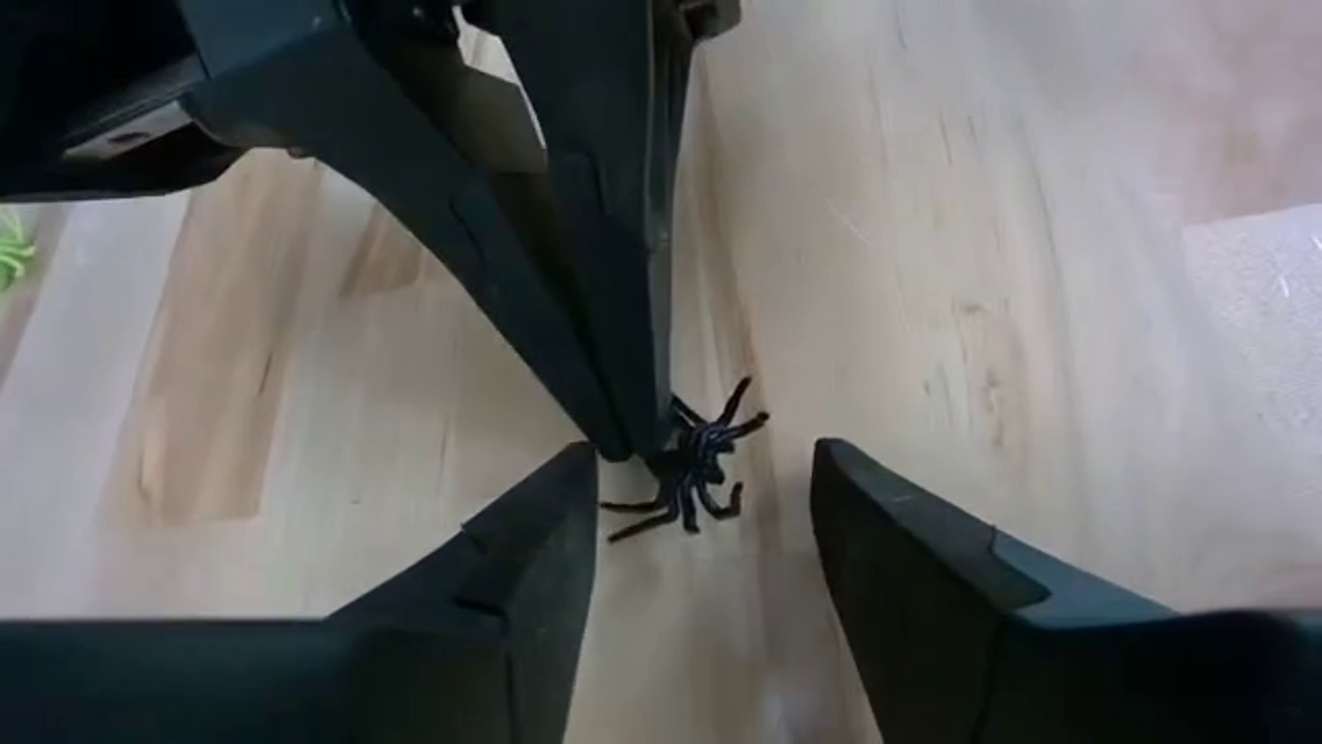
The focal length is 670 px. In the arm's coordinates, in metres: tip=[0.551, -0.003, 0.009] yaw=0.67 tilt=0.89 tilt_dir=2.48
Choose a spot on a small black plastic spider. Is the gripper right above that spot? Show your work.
Small black plastic spider: pixel (686, 468)
Spot straight below the gripper: (726, 488)
Offset right in the picture ≈ -0.006 m
Offset up in the picture ≈ 0.004 m
Picture right, in the arm's axes = (cos(yaw), sin(yaw)) = (cos(0.67), sin(0.67)) = (0.784, 0.621)
Picture up, in the arm's axes = (-sin(yaw), cos(yaw)) = (-0.621, 0.784)
Move = offset right × picture right + offset up × picture up = -0.006 × (0.784, 0.621) + 0.004 × (-0.621, 0.784) = (-0.007, -0.001) m
Target = tip + move = (0.551, -0.003) + (-0.007, -0.001) = (0.544, -0.004) m
Length of the move = √((-0.007)² + (-0.001)²) = 0.007 m
Lined up (within 0.02 m)? 0.007 < 0.02, so yes
